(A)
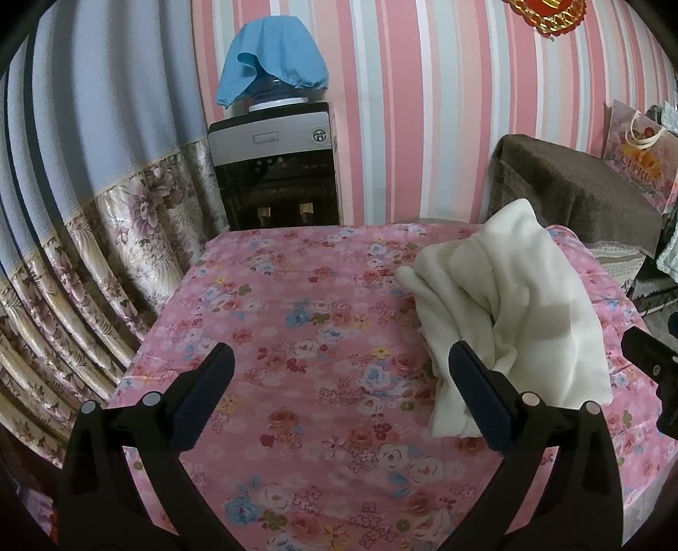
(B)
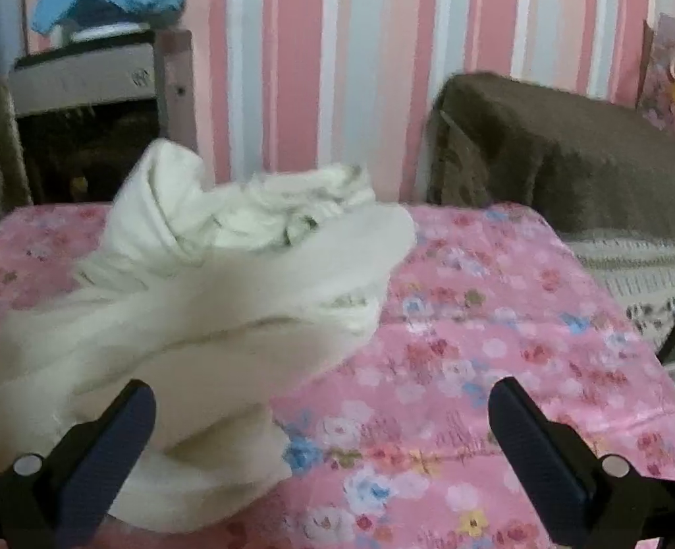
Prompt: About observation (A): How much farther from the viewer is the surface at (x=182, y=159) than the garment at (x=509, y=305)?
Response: Approximately 16.2 inches.

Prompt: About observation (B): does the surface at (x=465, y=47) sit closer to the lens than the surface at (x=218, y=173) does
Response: Yes.

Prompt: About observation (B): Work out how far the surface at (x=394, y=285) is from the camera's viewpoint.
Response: Approximately 18.7 inches.

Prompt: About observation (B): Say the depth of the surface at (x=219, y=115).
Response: Approximately 38.5 inches.

